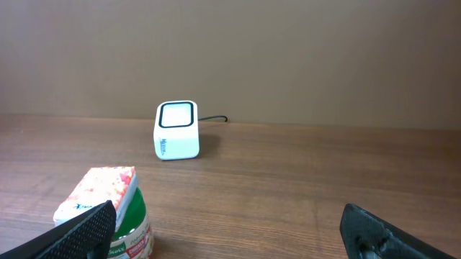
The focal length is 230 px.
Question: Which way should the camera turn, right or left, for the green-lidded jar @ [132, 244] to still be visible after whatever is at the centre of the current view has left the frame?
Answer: left

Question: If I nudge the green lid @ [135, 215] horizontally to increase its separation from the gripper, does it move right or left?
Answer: left

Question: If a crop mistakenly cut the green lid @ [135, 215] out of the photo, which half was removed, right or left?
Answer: left

